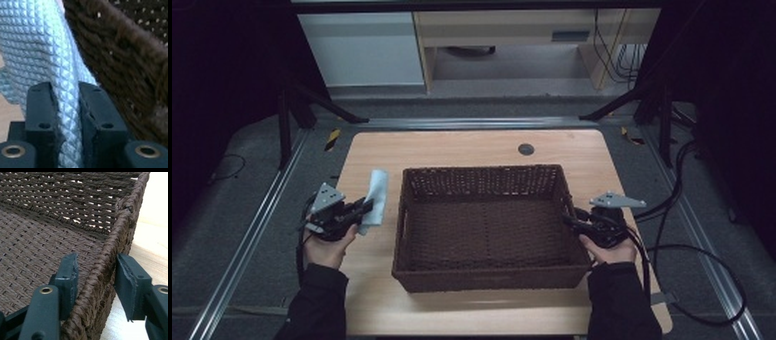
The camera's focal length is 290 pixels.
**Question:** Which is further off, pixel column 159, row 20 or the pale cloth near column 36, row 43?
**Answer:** pixel column 159, row 20

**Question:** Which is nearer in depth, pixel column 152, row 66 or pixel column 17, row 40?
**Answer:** pixel column 17, row 40

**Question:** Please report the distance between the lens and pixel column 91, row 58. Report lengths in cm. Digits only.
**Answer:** 20.4

